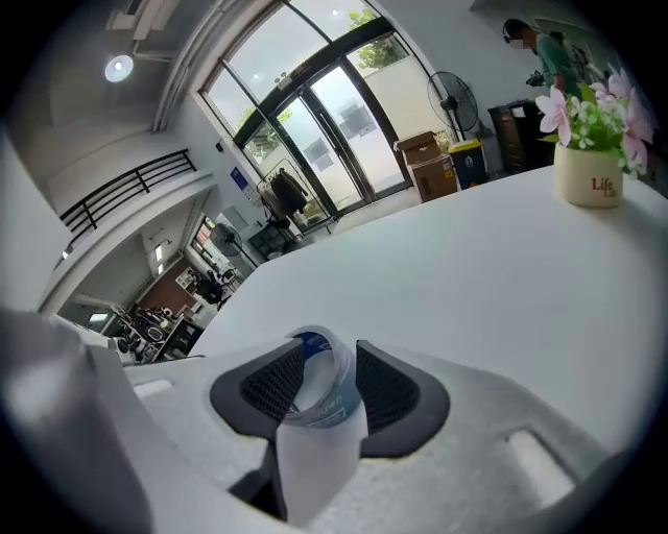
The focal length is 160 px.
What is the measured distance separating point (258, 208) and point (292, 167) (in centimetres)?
127.9

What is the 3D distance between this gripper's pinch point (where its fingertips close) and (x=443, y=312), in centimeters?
12.8

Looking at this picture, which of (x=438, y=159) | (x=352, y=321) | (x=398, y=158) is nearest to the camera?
(x=352, y=321)

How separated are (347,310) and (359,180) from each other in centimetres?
287.9

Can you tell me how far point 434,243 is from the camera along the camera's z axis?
204mm

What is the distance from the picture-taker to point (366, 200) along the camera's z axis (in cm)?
278.5

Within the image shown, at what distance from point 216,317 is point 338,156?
2.850 m

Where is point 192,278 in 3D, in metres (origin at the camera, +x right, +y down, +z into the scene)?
(-5.559, 0.608, 5.206)

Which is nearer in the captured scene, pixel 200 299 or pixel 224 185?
pixel 224 185

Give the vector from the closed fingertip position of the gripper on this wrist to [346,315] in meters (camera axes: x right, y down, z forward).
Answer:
(0.029, 0.017, 0.101)

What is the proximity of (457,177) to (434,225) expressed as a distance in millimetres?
2007

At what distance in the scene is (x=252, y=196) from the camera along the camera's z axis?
305.0 centimetres

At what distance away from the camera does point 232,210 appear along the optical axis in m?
3.387

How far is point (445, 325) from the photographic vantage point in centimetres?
12.9

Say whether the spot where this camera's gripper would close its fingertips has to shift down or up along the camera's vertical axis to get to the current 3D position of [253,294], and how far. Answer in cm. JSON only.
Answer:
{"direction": "down", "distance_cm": 4.3}

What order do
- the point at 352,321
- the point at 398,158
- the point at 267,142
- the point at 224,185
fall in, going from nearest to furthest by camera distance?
the point at 352,321, the point at 398,158, the point at 267,142, the point at 224,185

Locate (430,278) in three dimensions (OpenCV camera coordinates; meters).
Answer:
(0.122, 0.018, 0.172)

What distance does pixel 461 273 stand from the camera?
0.150m

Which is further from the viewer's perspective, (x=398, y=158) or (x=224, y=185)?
(x=224, y=185)

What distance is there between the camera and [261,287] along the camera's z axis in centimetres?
46.3

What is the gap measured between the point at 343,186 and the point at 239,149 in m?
2.352

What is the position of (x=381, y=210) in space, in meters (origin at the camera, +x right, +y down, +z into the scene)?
(0.806, -0.844, 2.334)

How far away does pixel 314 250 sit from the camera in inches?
16.93

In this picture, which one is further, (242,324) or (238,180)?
(238,180)

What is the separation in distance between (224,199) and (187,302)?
456.7 centimetres

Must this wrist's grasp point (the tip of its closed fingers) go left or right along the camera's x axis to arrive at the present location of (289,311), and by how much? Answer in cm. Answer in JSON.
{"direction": "left", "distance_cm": 7.0}

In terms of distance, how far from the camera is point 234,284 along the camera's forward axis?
15.362 feet
